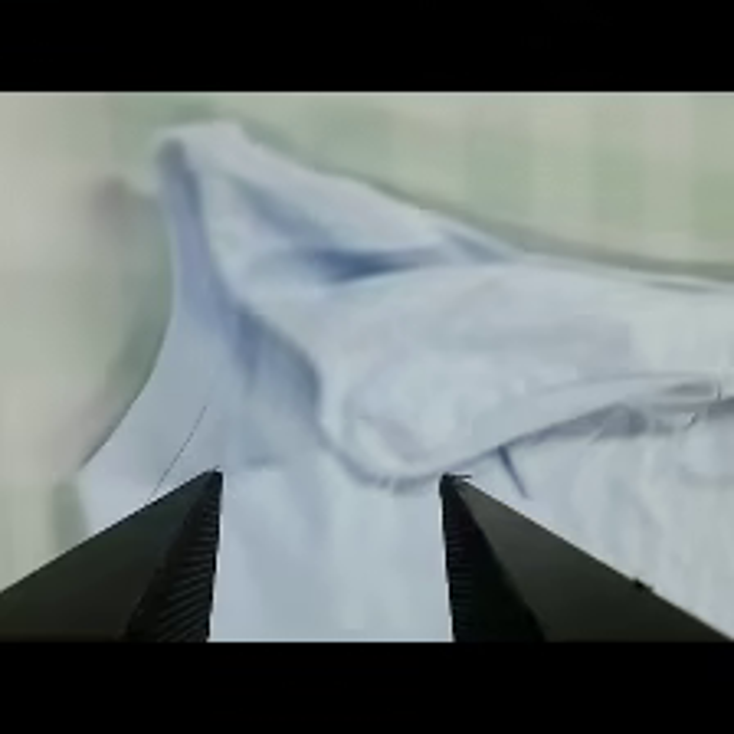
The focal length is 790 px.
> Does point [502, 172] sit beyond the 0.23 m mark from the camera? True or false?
true
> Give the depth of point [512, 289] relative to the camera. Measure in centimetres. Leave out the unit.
35.9
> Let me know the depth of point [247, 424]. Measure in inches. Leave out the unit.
11.7
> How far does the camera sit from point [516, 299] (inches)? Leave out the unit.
14.2
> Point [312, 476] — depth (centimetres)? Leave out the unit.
31.3
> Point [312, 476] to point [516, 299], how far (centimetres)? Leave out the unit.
12.7
